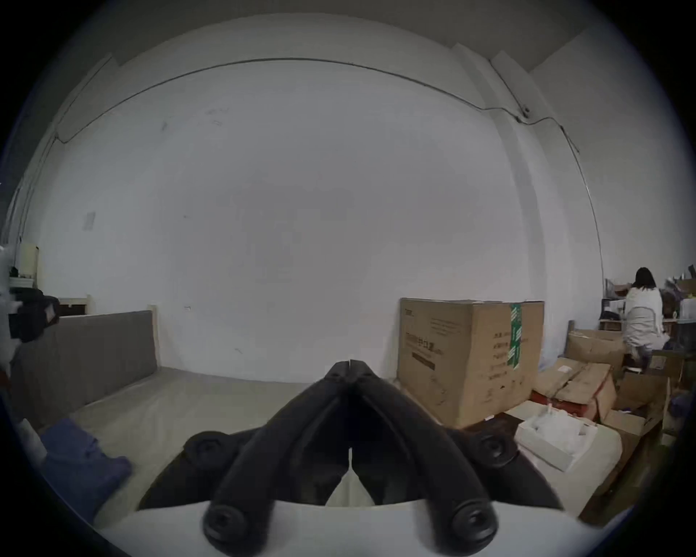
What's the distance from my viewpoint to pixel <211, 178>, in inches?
It's roughly 40.3 inches from the lens.
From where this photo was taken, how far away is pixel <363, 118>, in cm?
Roughly 124.8 centimeters.
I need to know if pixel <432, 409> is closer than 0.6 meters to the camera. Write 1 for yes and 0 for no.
0
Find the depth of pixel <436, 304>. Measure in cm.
Pixel <436, 304> sits about 81.6 centimeters away.
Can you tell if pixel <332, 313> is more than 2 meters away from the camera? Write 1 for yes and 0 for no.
0
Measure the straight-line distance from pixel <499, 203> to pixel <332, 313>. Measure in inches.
Best guess: 68.7 inches.
